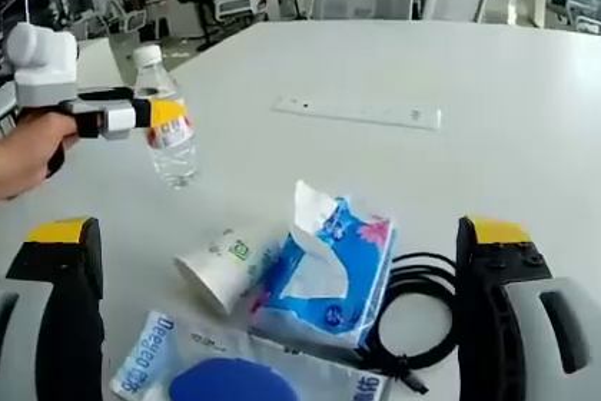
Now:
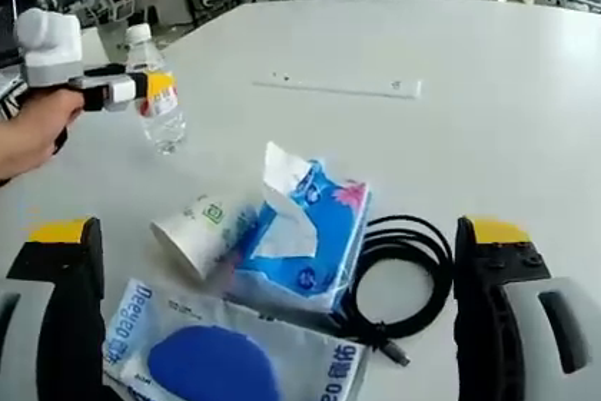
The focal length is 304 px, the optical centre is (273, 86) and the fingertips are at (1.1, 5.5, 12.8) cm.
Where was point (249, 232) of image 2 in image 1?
[274, 268]
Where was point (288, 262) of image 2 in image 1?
[317, 301]
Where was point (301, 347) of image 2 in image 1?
[325, 379]
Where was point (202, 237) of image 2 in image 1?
[228, 273]
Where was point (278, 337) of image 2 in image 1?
[303, 369]
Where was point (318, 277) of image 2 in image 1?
[345, 314]
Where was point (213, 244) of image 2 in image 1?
[239, 280]
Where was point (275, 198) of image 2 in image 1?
[304, 238]
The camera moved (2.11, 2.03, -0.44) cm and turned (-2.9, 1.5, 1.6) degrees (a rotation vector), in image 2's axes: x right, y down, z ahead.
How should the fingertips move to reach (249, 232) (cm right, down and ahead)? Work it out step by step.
In image 1: (274, 268)
Lens distortion: too large to triangulate
Depth by eye ≈ 26.3 cm
Right of the camera ≈ -2.3 cm
Down from the camera ≈ 13.8 cm
From the fingertips = (right, down, depth) - fingertips = (-2.3, 13.8, 26.3) - (1.1, 5.5, 12.8) = (-3.4, 8.3, 13.5) cm
Would the fingertips close on that exact spot? no
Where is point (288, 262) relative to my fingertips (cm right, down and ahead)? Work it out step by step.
In image 1: (317, 301)
Lens distortion: too large to triangulate
Depth by eye ≈ 19.2 cm
Right of the camera ≈ 1.1 cm
Down from the camera ≈ 12.6 cm
From the fingertips = (right, down, depth) - fingertips = (1.1, 12.6, 19.2) - (1.1, 5.5, 12.8) = (0.0, 7.1, 6.4) cm
Would the fingertips close on that exact spot? no
